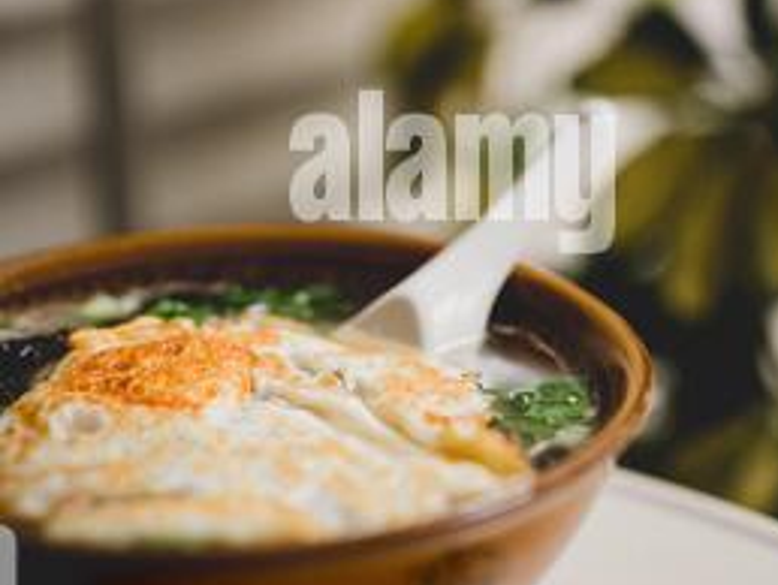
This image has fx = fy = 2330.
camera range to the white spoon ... 57.7 cm.
